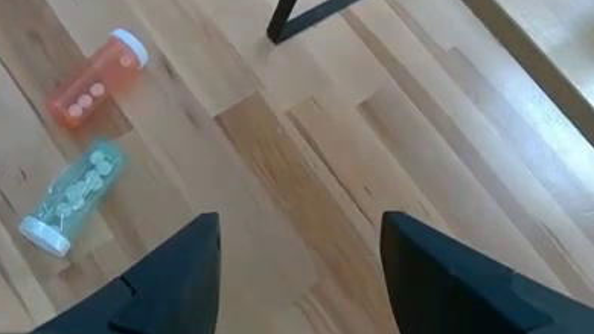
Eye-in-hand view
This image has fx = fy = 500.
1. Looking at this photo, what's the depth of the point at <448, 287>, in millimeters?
The point at <448, 287> sits about 77 mm away.
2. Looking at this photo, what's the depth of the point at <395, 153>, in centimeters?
Somewhere near 34.3 cm.
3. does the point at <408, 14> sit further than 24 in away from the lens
nope
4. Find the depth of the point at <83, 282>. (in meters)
0.252 m or so.
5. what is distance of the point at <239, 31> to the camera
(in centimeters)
33.8 cm from the camera.
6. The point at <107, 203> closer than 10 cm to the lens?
nope
